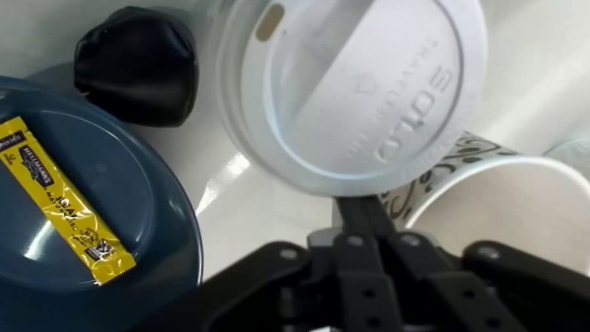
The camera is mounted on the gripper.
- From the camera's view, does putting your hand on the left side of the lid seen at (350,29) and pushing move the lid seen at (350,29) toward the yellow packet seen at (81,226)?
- No.
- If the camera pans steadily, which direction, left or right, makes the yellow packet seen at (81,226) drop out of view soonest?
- Right.
